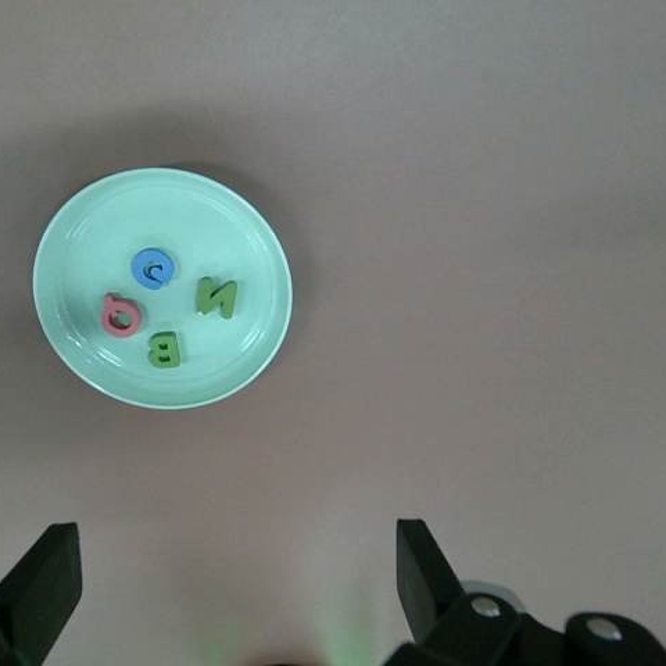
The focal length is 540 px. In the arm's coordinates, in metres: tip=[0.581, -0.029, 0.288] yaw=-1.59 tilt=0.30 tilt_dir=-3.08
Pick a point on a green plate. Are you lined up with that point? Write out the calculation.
Green plate: at (236, 229)
Where the gripper would land: (246, 262)
Gap right in the picture ~ -0.008 m
Gap up in the picture ~ 0.027 m
Picture right, in the arm's axes = (cos(yaw), sin(yaw)) = (cos(-1.59), sin(-1.59)) = (-0.019, -1.000)
Picture up, in the arm's axes = (-sin(yaw), cos(yaw)) = (1.000, -0.019)
Move = gap right * picture right + gap up * picture up = -0.008 * (-0.019, -1.000) + 0.027 * (1.000, -0.019) = (0.027, 0.007) m
Goal = tip + move = (0.581, -0.029) + (0.027, 0.007) = (0.608, -0.022) m
Length of the move = sqrt(0.027**2 + 0.007**2) = 0.028 m
Lined up (within 0.02 m)? 0.028 >= 0.02, so no
